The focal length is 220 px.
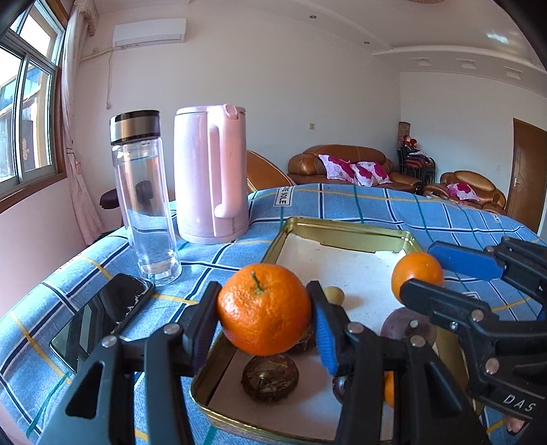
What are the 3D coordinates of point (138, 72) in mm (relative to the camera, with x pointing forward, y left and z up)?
(1526, 1373, 1586)

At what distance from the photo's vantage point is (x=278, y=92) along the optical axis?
239.1cm

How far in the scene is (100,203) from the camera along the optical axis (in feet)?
4.522

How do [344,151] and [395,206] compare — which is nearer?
[395,206]

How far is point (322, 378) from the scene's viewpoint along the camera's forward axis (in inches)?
5.29

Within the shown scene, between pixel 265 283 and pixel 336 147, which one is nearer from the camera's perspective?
pixel 265 283

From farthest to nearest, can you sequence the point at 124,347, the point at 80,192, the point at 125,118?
the point at 80,192, the point at 125,118, the point at 124,347

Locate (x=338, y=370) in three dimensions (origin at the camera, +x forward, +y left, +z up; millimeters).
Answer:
(61, -24, -52)

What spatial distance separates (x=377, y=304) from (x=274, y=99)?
272.8 cm

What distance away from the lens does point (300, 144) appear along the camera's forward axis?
2.798 m

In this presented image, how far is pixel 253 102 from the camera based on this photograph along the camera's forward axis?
2.297 m

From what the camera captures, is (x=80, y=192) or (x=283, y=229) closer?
(x=283, y=229)

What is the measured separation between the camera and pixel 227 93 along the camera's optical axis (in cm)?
211.1

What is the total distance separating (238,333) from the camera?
3.36 inches

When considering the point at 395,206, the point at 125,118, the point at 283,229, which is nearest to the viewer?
the point at 125,118

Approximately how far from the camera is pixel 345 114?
9.768 ft

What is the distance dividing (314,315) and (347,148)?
126.58 inches

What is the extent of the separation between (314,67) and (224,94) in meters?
1.412

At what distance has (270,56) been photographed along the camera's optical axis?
2151 mm

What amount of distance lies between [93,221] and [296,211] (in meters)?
2.160

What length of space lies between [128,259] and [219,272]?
0.144 metres

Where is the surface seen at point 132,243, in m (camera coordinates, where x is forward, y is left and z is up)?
(0.227, 0.174, -0.024)

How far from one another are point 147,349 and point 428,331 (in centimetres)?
18.2
